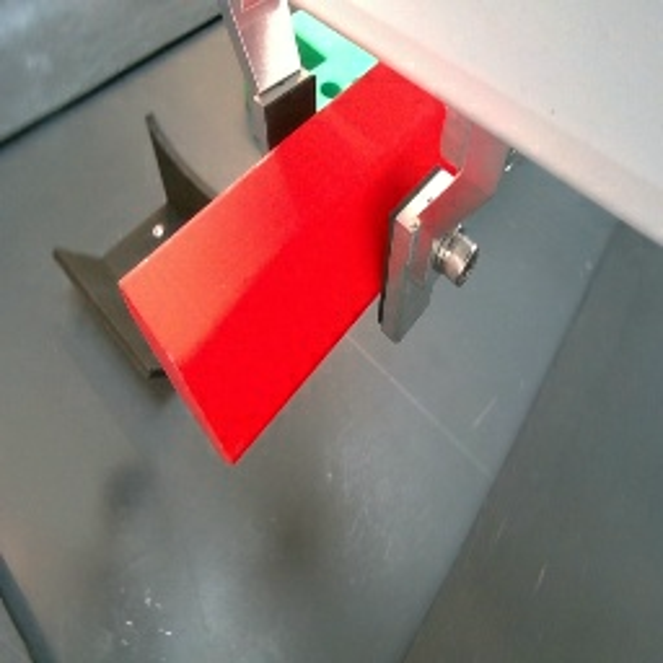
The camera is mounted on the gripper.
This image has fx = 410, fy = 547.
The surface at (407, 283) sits 126 millimetres from the camera.
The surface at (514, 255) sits 376 millimetres from the camera.
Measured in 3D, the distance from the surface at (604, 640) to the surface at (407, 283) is 164 millimetres.
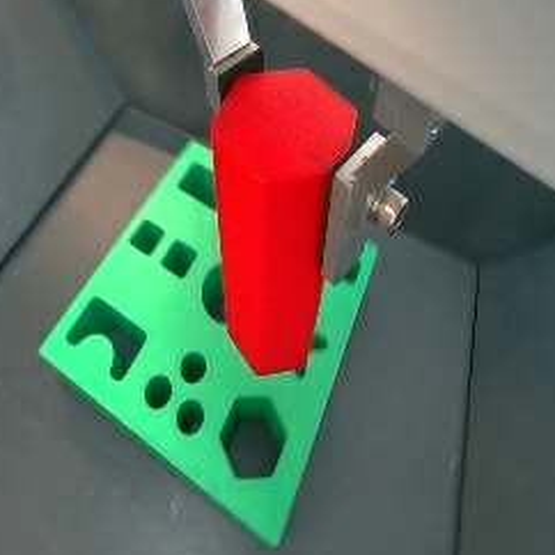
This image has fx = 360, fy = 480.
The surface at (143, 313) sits 319 millimetres from the camera.
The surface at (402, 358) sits 378 millimetres from the camera.
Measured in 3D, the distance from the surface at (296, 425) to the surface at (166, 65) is 370 millimetres.
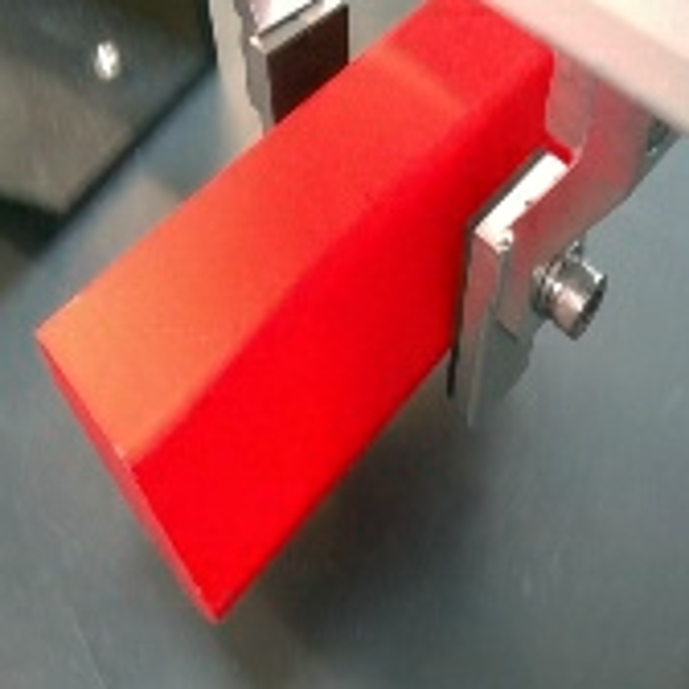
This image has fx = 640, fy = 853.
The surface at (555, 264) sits 126 millimetres from the camera.
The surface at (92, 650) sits 144 millimetres from the camera.
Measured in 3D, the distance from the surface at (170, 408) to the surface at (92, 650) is 65 millimetres.
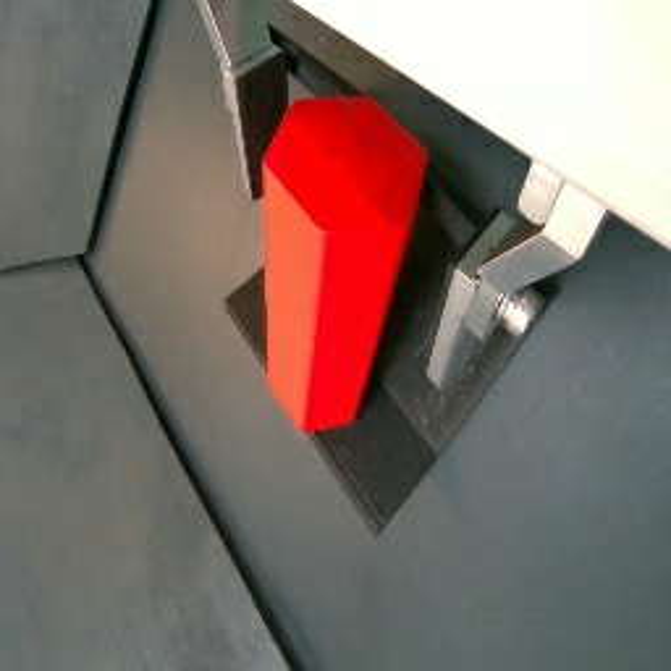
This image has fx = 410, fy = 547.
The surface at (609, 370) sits 161 millimetres from the camera.
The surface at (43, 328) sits 340 millimetres from the camera.
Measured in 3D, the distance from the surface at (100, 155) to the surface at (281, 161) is 269 millimetres.
